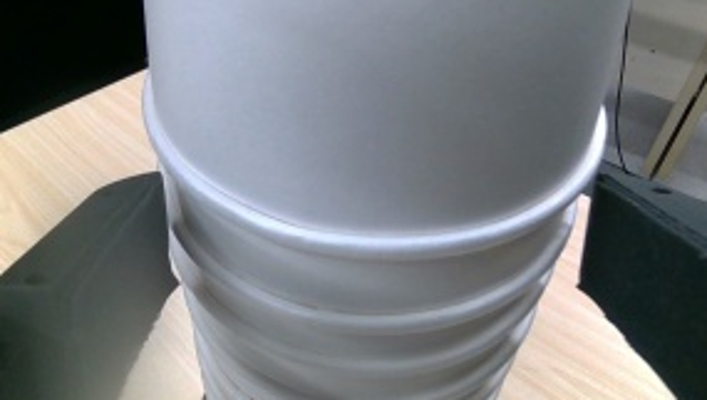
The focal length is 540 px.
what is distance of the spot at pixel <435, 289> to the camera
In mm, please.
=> 72mm
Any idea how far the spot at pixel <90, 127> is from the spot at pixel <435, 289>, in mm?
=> 544mm
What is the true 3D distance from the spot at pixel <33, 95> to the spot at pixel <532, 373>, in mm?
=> 789mm
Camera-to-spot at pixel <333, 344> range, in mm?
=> 79mm
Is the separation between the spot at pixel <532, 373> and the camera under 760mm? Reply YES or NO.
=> YES
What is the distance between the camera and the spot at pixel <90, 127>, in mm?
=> 531mm
